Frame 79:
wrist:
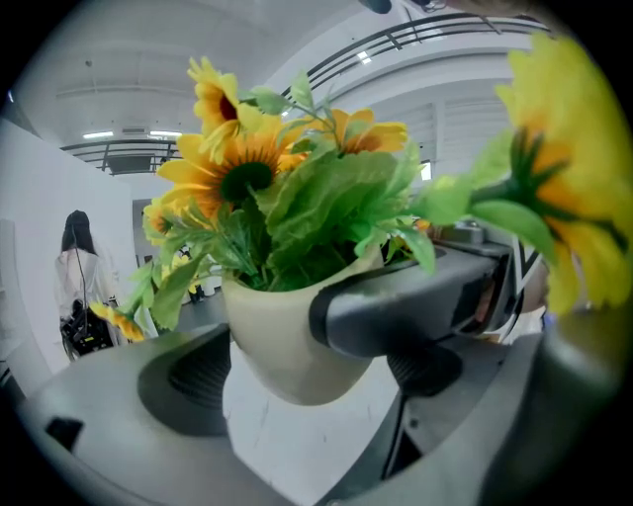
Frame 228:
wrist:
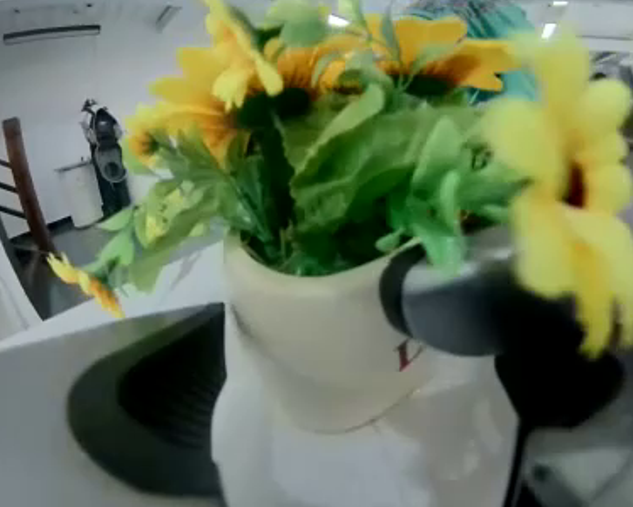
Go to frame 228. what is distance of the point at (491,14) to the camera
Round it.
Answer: 0.4 metres
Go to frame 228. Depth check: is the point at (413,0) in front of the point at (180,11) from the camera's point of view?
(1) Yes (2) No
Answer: 1
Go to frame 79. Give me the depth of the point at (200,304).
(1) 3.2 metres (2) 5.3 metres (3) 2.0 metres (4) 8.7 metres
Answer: 1
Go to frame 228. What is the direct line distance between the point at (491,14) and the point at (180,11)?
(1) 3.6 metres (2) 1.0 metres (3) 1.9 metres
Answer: 1
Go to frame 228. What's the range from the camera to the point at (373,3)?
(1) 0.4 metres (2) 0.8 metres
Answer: 2
